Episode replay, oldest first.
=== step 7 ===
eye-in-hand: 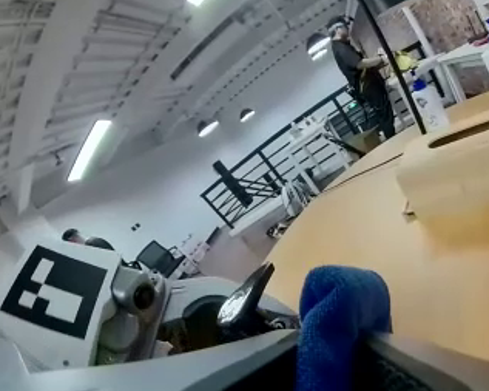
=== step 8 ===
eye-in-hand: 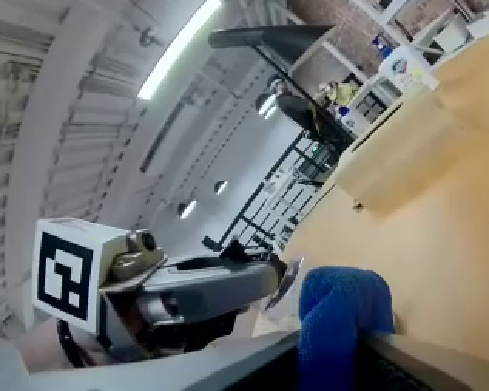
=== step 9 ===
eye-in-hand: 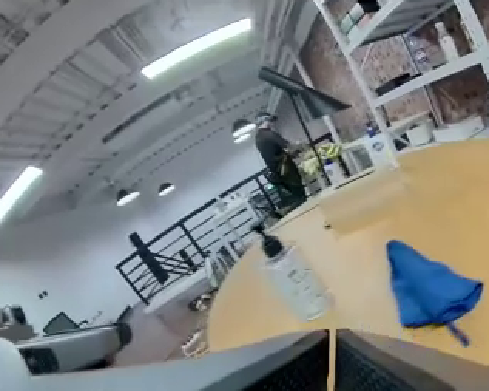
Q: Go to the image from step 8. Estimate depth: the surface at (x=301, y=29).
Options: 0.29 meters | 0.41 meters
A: 0.41 meters
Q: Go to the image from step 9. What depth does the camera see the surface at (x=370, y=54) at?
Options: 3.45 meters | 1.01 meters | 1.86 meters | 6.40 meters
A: 1.86 meters
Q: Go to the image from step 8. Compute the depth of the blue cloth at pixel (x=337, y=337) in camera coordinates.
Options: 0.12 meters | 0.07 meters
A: 0.07 meters
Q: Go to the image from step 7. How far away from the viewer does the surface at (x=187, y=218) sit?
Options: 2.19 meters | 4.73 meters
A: 4.73 meters
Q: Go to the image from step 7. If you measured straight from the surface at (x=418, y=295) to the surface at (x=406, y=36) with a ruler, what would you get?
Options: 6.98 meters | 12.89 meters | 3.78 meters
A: 3.78 meters
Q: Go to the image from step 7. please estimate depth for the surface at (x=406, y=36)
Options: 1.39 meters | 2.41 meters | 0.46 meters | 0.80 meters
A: 2.41 meters
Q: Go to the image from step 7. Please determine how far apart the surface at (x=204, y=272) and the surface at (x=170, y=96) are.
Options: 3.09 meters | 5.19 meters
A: 3.09 meters
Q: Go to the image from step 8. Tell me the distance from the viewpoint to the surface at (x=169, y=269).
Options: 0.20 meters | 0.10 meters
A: 0.20 meters
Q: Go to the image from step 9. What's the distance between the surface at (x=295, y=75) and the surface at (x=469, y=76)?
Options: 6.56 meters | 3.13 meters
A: 3.13 meters
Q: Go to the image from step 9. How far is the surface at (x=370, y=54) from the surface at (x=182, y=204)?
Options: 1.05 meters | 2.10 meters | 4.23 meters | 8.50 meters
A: 4.23 meters
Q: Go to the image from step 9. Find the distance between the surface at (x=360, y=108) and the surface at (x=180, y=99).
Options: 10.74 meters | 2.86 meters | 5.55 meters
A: 2.86 meters
